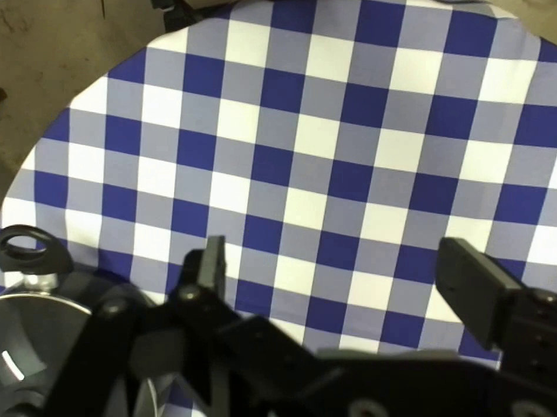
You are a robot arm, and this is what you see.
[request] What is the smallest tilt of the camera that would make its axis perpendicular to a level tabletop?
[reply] 15°
